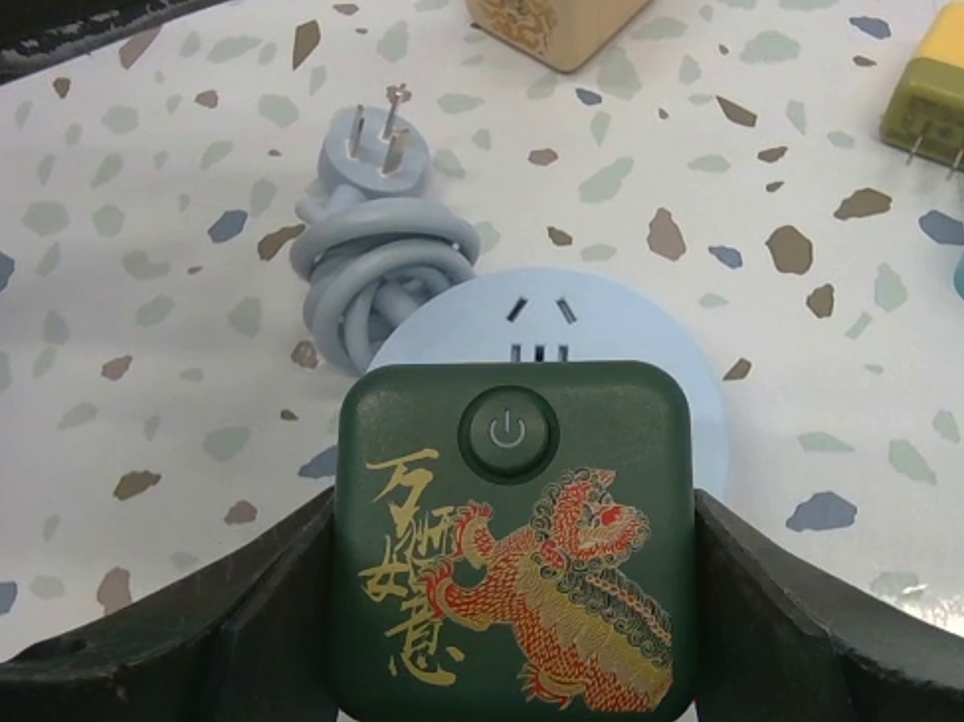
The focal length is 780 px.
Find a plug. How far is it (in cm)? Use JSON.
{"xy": [379, 250], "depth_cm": 22.1}
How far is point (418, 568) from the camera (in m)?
0.117
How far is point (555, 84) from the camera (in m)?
0.292
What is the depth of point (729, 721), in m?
0.110
